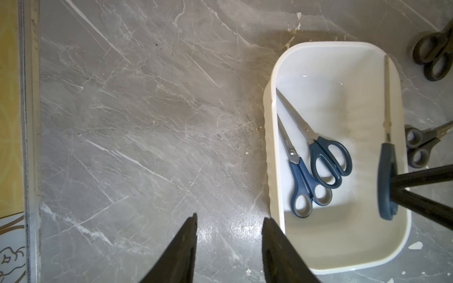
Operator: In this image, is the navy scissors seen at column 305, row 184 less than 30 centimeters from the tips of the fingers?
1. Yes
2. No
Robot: 1
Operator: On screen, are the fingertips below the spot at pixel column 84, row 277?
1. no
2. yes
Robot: 1
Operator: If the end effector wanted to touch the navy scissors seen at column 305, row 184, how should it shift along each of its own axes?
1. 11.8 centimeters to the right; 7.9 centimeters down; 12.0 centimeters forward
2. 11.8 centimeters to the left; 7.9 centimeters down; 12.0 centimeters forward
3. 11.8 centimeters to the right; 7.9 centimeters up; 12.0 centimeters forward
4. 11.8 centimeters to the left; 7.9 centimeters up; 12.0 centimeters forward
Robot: 1
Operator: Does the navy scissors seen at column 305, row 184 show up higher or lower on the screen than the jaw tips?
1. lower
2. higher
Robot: 2
